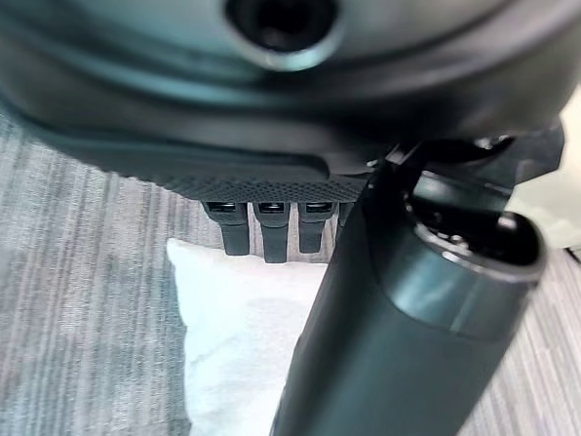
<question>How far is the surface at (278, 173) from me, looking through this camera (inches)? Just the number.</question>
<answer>2.8</answer>
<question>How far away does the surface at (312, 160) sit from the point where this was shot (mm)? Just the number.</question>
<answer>68</answer>
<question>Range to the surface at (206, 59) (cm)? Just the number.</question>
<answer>4.9</answer>
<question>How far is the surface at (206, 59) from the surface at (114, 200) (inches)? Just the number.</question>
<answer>18.5</answer>
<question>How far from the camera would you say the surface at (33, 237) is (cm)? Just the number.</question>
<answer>39.1</answer>
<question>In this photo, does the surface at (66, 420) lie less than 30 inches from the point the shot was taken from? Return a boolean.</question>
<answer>true</answer>
